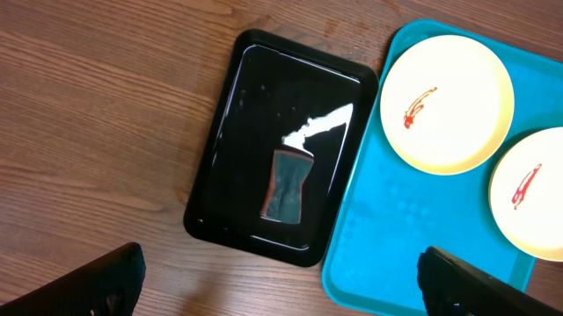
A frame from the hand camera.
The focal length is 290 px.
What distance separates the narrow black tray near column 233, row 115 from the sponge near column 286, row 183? about 118 millimetres
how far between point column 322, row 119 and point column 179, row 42 about 216 millimetres
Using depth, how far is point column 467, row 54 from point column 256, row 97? about 291 millimetres
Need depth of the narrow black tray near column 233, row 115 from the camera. about 383 millimetres
